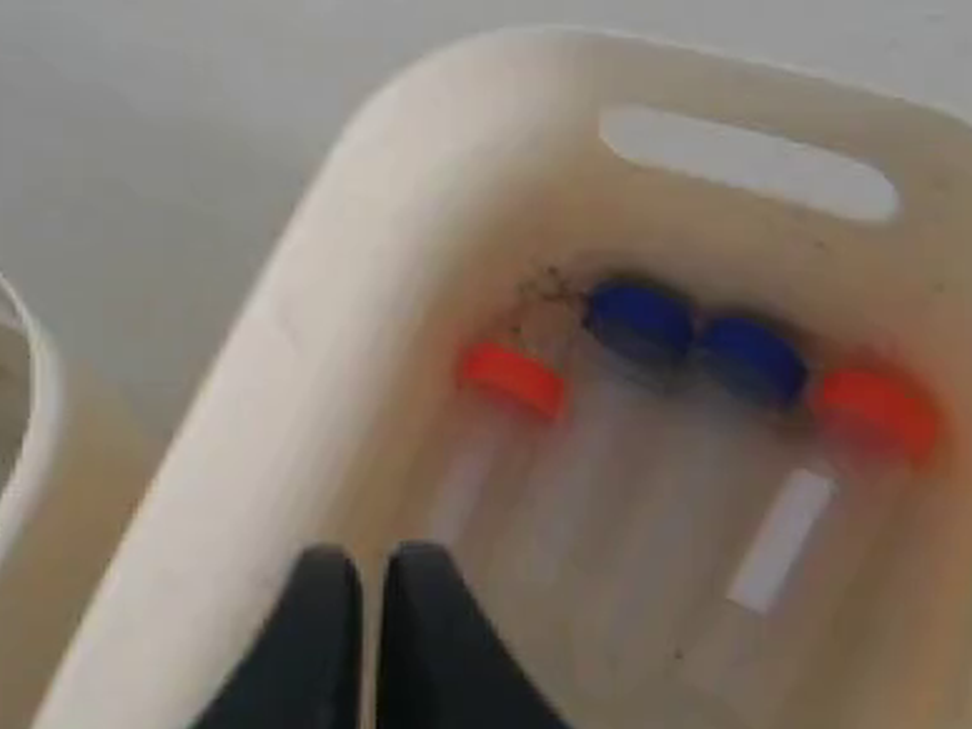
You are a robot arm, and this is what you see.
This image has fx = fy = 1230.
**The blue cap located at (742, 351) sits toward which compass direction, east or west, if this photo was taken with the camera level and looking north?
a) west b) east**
b

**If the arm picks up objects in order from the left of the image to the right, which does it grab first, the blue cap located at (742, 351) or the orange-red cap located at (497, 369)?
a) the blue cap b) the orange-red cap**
b

